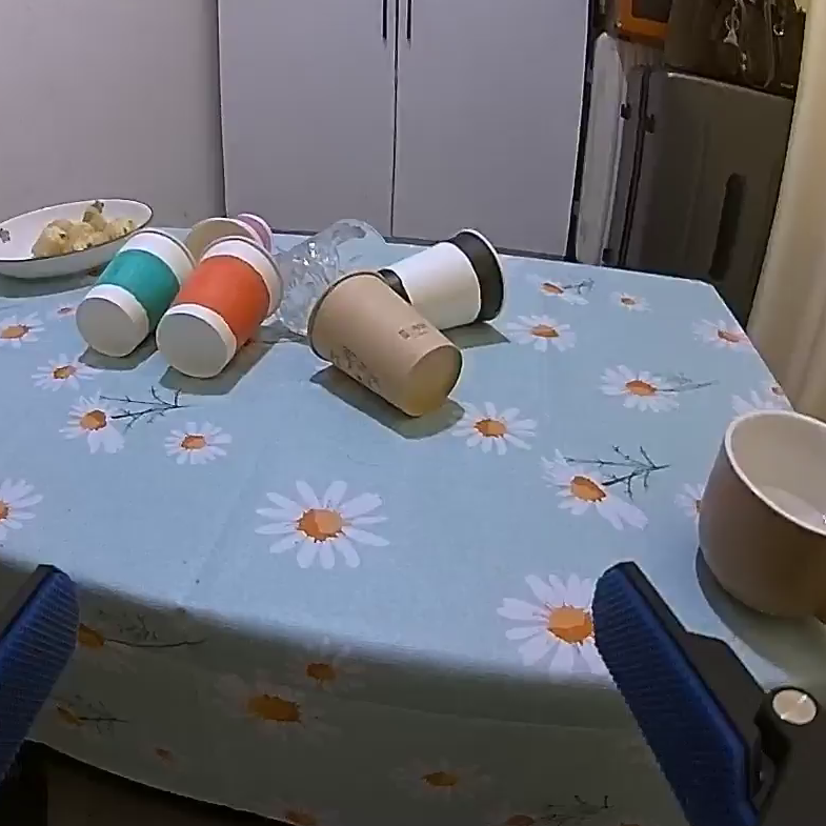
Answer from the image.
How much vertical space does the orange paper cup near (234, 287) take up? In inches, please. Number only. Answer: 3
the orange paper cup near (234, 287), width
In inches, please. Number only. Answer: 2
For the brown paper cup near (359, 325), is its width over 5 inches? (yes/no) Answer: no
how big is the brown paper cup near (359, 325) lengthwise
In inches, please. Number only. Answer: 4
